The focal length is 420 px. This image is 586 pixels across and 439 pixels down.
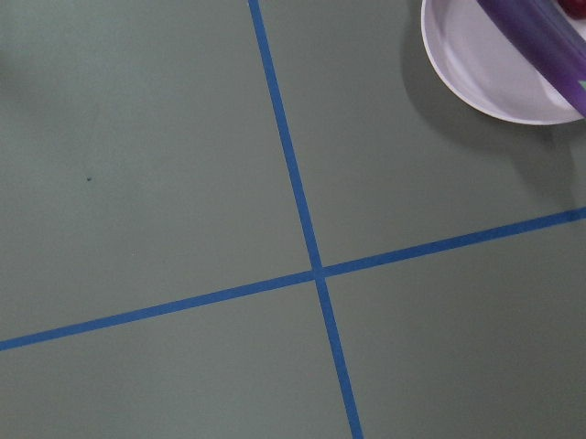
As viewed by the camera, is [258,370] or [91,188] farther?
[91,188]

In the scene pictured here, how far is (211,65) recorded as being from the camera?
433mm

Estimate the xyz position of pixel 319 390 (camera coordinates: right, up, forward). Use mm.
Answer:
(24, -159, 399)

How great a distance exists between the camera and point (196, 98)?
17.02 inches

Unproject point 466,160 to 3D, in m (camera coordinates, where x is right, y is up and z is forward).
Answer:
(0.162, 0.057, 0.397)

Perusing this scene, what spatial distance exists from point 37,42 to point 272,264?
1.150ft

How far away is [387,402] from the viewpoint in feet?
1.285

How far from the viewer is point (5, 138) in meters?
0.453

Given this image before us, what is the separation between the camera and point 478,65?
394 millimetres

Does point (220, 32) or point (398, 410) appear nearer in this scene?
point (398, 410)

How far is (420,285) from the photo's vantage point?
0.395m

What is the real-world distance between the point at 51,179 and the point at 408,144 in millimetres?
366

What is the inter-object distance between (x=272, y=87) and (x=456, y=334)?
0.965 feet

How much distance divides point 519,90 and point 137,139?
1.219ft

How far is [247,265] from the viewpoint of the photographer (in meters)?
0.415

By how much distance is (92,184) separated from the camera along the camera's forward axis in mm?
438

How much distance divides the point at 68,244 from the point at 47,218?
0.037 metres

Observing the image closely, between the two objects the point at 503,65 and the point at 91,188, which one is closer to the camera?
the point at 503,65

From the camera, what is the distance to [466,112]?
40.0 centimetres

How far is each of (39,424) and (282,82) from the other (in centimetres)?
42.3

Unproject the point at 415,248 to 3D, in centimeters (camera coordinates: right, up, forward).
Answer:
(11.4, -2.5, 39.8)
